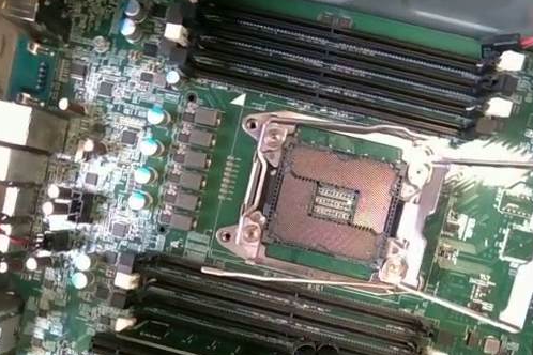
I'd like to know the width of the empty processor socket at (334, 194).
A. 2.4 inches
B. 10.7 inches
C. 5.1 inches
A. 2.4 inches
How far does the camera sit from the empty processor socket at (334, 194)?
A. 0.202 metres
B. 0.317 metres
A. 0.202 metres
